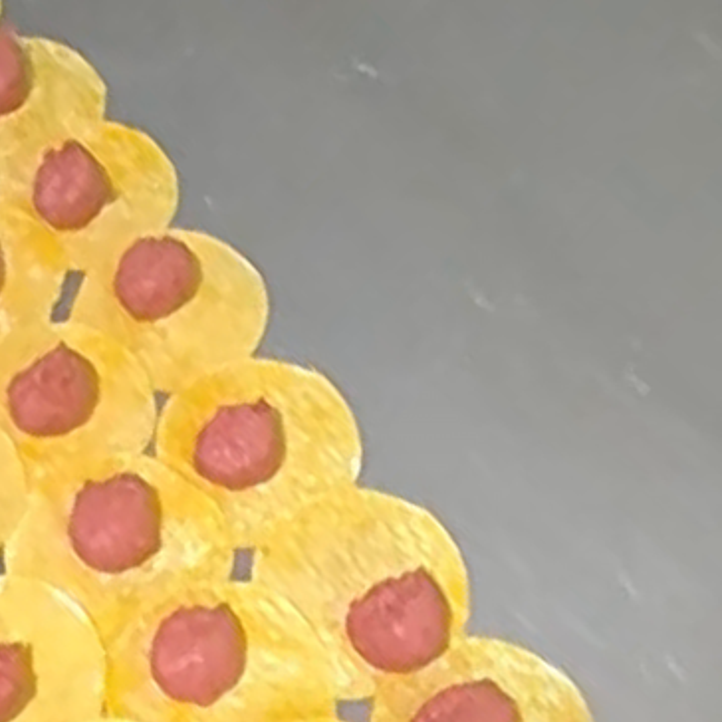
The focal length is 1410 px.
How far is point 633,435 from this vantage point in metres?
0.604

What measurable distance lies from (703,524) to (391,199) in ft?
0.640

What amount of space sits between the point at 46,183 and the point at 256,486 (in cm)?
16.6

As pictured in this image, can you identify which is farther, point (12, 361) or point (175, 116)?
point (175, 116)

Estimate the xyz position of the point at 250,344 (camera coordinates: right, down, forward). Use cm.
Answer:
(-4.7, -0.7, 60.3)

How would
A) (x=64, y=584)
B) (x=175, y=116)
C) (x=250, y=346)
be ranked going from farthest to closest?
(x=175, y=116)
(x=250, y=346)
(x=64, y=584)

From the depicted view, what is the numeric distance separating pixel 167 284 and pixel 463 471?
0.148 meters

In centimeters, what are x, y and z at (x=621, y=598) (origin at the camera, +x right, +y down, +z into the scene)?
(10.1, 9.3, 56.9)

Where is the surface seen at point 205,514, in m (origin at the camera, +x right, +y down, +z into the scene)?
(-0.063, 0.062, 0.563)

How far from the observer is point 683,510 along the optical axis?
588mm

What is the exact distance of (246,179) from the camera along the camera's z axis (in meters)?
0.653

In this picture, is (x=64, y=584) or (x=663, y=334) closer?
(x=64, y=584)

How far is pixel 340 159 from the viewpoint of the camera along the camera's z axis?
25.73 inches

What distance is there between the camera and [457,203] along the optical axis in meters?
0.649

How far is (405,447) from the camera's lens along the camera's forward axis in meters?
0.592

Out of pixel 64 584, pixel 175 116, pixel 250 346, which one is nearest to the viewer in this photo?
pixel 64 584

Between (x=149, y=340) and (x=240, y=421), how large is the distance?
0.065m

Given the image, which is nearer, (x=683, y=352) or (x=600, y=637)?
(x=600, y=637)

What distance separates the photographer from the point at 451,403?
23.84 inches

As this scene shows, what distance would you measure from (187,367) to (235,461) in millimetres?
56

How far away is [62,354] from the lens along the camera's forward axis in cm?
56.6

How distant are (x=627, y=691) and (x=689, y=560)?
6.2cm

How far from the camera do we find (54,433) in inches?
22.47
